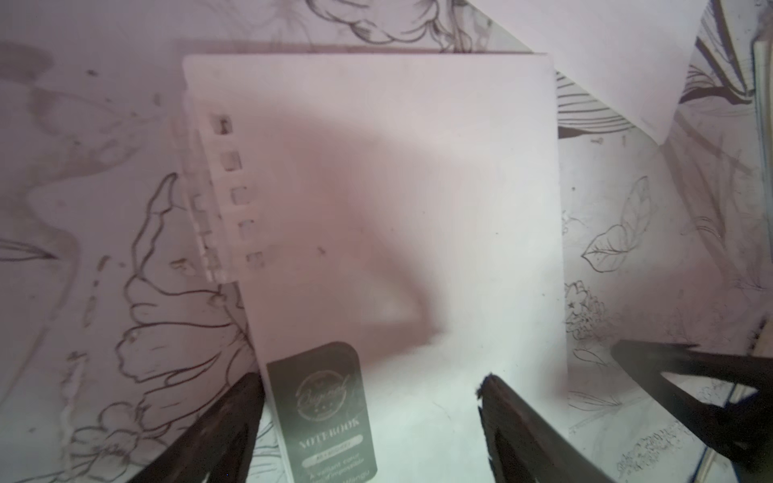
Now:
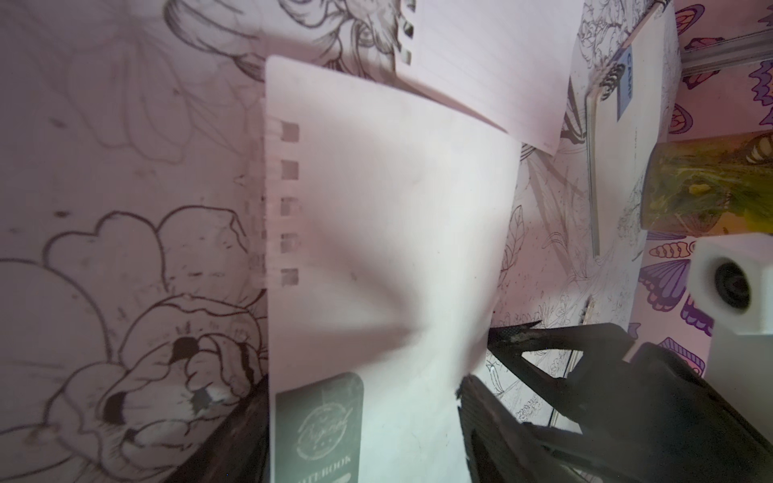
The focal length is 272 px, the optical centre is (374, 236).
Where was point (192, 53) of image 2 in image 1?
[327, 25]
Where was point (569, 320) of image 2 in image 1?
[729, 340]
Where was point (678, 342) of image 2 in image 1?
out of view
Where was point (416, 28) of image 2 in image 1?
out of view
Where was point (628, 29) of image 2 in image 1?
out of view
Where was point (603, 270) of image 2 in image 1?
out of view
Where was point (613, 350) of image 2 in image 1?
out of view
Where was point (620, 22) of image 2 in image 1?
out of view
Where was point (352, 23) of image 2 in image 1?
out of view
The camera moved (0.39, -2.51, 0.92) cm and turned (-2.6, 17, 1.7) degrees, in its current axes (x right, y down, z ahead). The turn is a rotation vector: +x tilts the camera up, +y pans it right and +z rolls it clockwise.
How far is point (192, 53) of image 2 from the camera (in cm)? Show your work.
Match in image 1: (327, 25)
Lens distortion: small, but non-square pixels can throw off triangulation
Depth ≈ 7.0 cm
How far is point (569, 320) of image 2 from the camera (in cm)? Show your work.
Match in image 1: (729, 340)
Lens distortion: small
Corrected for the turn = (729, 340) rotated by (2.6, -17, -1.7) degrees = (567, 295)
Shift in y = 295 − 320 = -25 px
Pixels from centre = 295 − 236 = 59 px
Depth = (focal length × move down − pixels from centre × move ahead) ÷ shift = (272 × (-2.51) − 59 × 0.92) ÷ (-25) = (-682.72 − 54.28) ÷ (-25) = -737 ÷ (-25) = 29.5 cm
